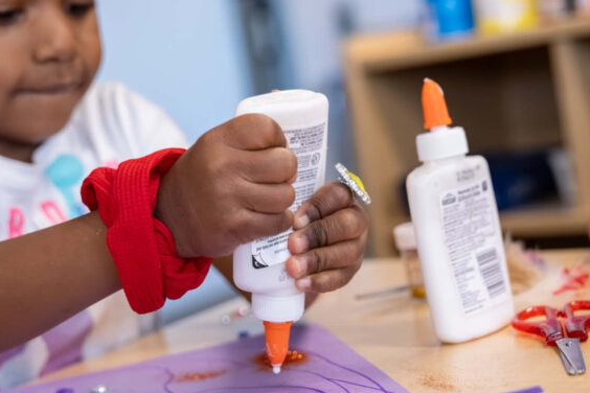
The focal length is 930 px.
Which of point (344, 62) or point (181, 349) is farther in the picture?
point (344, 62)

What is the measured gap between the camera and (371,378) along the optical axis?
596 mm

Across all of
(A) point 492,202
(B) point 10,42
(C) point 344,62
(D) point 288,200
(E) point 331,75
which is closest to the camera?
(D) point 288,200

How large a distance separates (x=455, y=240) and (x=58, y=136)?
0.53 metres

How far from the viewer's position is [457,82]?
193cm

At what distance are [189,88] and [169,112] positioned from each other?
13cm

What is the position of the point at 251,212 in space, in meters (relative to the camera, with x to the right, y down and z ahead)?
(-0.03, 0.01, 0.54)

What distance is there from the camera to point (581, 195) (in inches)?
64.6

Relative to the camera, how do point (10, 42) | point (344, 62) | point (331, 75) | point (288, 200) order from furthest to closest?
point (331, 75) > point (344, 62) > point (10, 42) > point (288, 200)

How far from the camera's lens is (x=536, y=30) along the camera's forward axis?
162cm

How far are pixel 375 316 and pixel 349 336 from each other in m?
0.06

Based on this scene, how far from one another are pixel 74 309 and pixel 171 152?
136 millimetres

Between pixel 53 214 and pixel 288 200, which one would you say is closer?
pixel 288 200

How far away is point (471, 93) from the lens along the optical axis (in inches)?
77.1

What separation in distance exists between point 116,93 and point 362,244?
530 millimetres

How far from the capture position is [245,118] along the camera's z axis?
0.52 metres

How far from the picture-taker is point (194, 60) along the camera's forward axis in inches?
121

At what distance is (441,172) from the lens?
62 centimetres

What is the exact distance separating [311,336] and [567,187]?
3.90 ft

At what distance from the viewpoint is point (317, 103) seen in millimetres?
550

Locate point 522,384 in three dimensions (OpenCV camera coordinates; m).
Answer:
(0.13, 0.11, 0.54)

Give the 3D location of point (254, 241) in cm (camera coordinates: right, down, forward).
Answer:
(-2, 3, 56)

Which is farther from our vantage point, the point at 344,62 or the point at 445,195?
the point at 344,62
